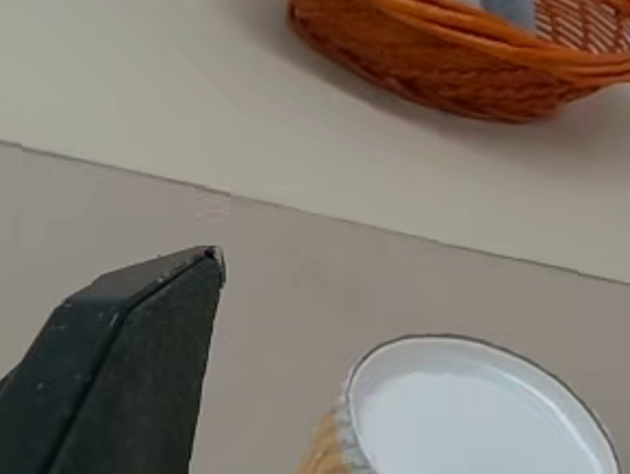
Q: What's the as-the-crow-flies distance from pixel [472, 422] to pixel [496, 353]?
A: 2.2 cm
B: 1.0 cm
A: A
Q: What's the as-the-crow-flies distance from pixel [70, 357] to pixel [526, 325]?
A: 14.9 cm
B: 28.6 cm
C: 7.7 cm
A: B
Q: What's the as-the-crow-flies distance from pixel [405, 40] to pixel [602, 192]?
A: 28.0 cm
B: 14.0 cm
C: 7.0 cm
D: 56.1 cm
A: B
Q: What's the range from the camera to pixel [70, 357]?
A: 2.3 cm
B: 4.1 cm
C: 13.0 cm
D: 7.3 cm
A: D
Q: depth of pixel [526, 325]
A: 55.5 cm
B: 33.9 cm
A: B
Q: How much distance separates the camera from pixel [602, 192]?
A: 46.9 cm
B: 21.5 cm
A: A
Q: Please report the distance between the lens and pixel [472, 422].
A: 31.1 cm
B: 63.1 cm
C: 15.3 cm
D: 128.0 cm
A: C
